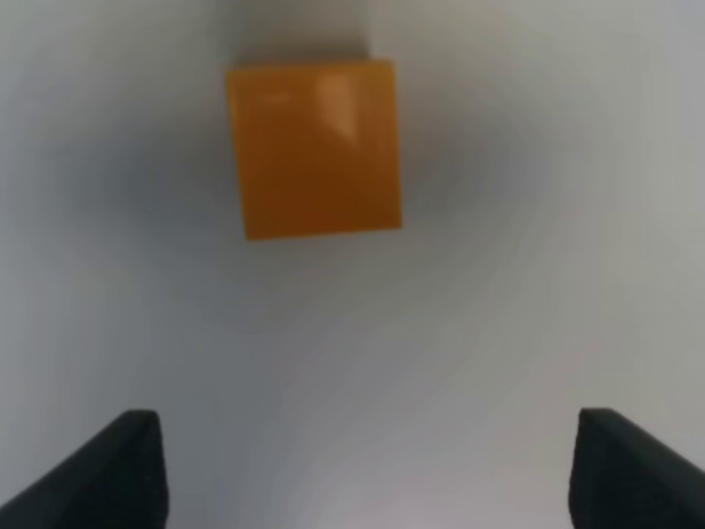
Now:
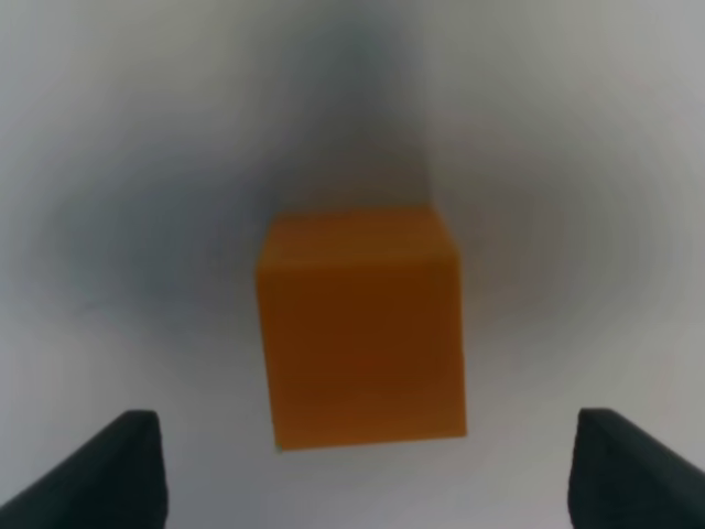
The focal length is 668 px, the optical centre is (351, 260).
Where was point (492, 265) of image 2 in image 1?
[424, 119]
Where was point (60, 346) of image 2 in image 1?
[30, 195]
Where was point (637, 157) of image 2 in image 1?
[542, 23]
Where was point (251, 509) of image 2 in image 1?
[210, 353]
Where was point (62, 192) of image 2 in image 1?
[34, 43]
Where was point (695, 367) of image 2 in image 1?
[590, 213]
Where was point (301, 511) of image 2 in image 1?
[255, 354]
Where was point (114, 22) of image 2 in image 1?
out of view
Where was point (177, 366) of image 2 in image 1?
[142, 215]
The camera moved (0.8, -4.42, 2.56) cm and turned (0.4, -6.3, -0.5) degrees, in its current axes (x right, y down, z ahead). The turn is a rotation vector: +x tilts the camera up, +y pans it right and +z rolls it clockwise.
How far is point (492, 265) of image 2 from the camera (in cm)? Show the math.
In image 1: (424, 119)
Lens distortion: small
With the camera's turn undone = (424, 119) rotated by (-0.4, 6.3, 0.5) degrees = (501, 122)
Shift in y = 122 − 265 = -143 px
Pixels from centre = 122 − 260 = -138 px
Depth = (focal length × move down − pixels from centre × move ahead) ÷ shift = (668 × (-4.42) − (-138) × 2.56) ÷ (-143) = (-2952.56 − (-353.28)) ÷ (-143) = -2599.28 ÷ (-143) = 18.2 cm
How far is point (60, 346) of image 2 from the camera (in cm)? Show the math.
In image 1: (30, 195)
Lens distortion: small
With the camera's turn undone = (30, 195) rotated by (-0.4, 6.3, 0.5) degrees = (117, 200)
Shift in y = 200 − 346 = -146 px
Pixels from centre = 200 − 260 = -60 px
Depth = (focal length × move down − pixels from centre × move ahead) ÷ shift = (668 × (-4.42) − (-60) × 2.56) ÷ (-146) = (-2952.56 − (-153.6)) ÷ (-146) = -2798.96 ÷ (-146) = 19.2 cm
